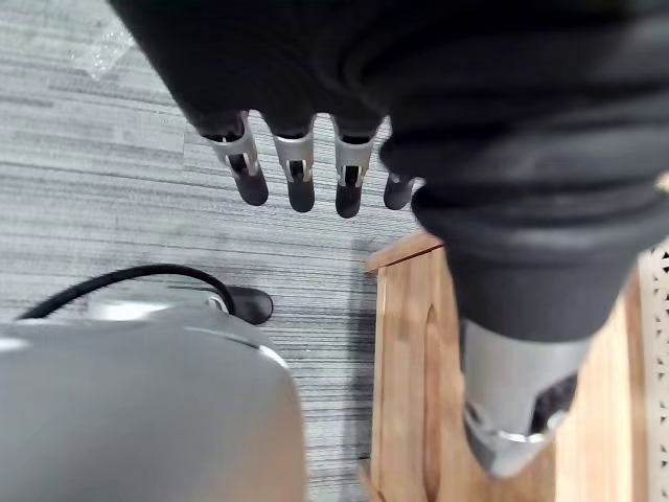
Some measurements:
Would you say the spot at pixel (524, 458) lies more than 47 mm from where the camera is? yes
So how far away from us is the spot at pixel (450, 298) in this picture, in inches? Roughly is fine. That's 14 in.
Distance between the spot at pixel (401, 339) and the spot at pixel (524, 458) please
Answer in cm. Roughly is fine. roughly 39 cm
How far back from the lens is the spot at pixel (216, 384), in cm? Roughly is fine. Approximately 12 cm.
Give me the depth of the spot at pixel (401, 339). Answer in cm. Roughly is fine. 47 cm, roughly.
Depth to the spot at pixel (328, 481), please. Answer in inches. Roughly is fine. 23 in or so.
